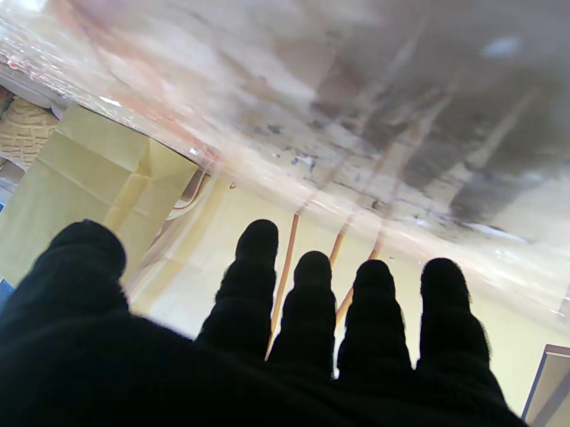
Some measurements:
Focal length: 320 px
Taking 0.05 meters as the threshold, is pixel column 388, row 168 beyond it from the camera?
Yep
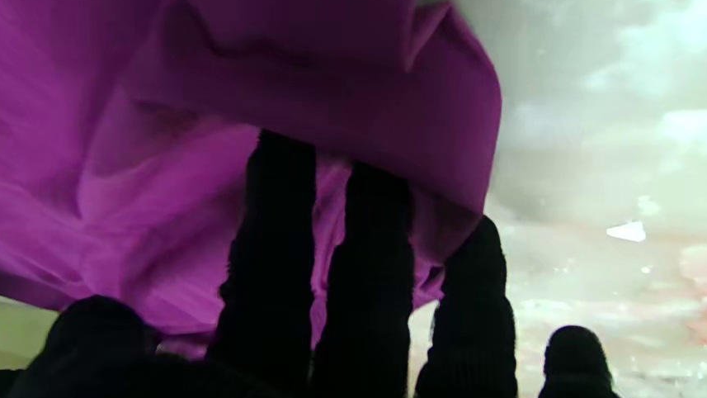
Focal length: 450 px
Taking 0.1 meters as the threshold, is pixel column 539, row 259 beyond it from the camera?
Yep
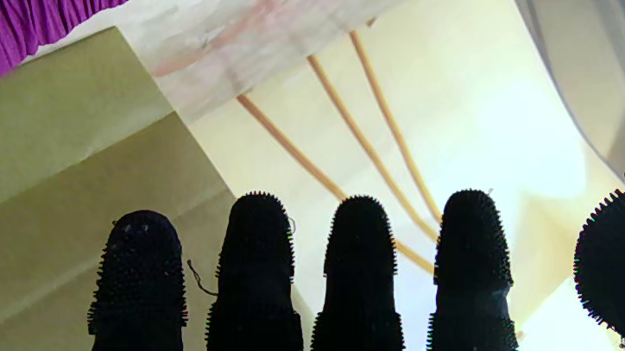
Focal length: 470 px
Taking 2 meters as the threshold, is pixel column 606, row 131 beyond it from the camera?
Nope
